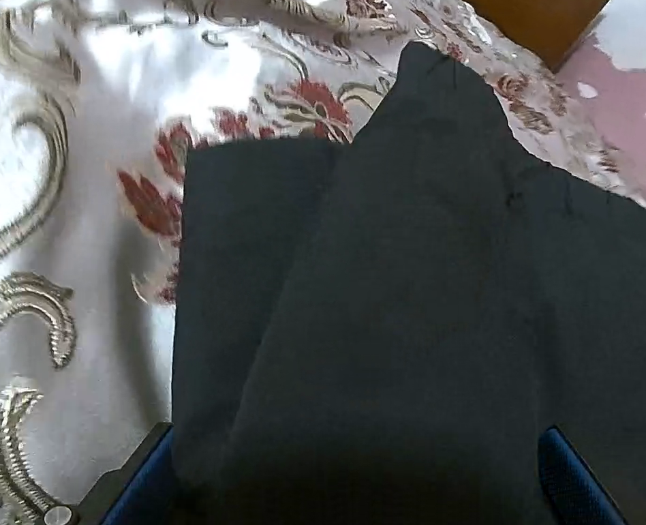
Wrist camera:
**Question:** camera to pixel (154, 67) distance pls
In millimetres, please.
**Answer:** 184

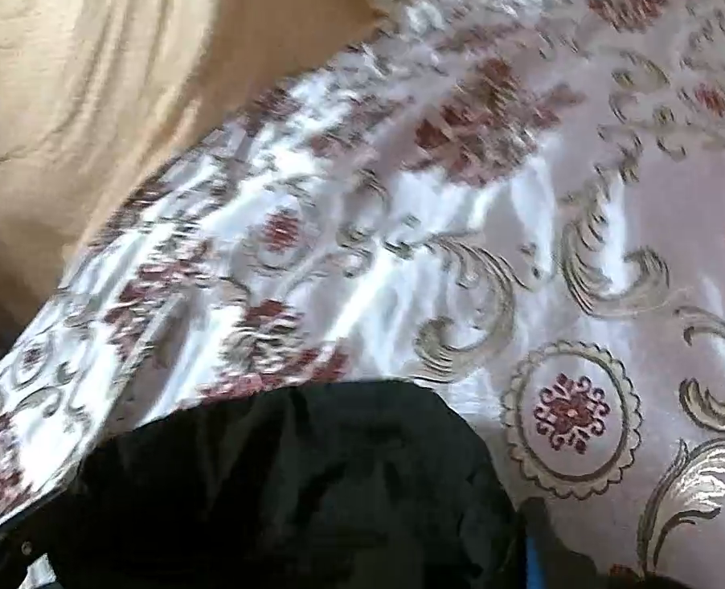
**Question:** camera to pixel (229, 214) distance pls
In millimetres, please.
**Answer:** 504

